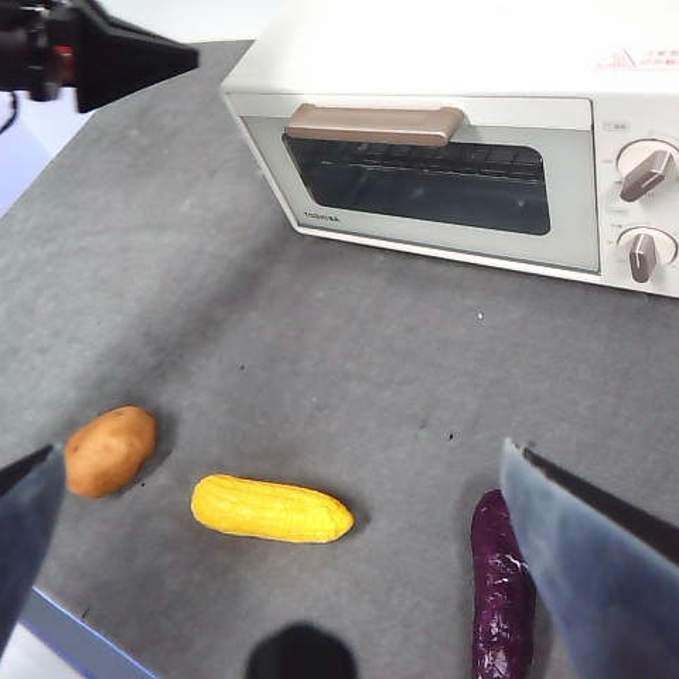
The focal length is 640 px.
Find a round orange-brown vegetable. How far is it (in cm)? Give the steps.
Pixel: (106, 451)
Edge pixels: (91, 422), (129, 482)
Apparent size = √((129 − 91)² + (482 − 422)²) = 71 px
Actual size ≈ 6.3 cm
Depth = focal length × actual size / apparent size = 640 × 6.3 / 71 = 56.8 cm
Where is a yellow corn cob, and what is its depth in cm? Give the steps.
Pixel: (232, 505)
Edge pixels: (191, 498), (352, 524)
Apparent size = √((352 − 191)² + (524 − 498)²) = 163 px
Actual size ≈ 13.0 cm
Depth = focal length × actual size / apparent size = 640 × 13.0 / 163 = 51.0 cm
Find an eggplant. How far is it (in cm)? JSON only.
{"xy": [505, 590], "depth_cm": 39.0}
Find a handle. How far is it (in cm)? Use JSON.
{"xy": [374, 126], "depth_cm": 43.9}
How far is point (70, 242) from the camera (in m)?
0.853
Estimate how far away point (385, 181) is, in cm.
52.8
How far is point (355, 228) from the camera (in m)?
0.602
